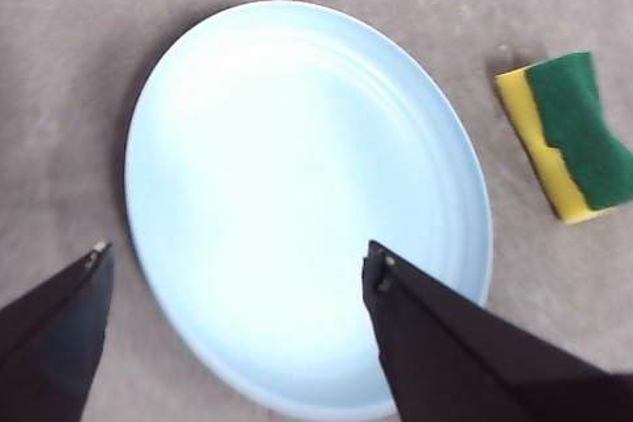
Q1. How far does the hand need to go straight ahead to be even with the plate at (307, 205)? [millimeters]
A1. Close to 166 millimeters.

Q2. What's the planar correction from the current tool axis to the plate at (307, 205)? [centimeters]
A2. It's 3.6 centimeters to the right and 6.8 centimeters down.

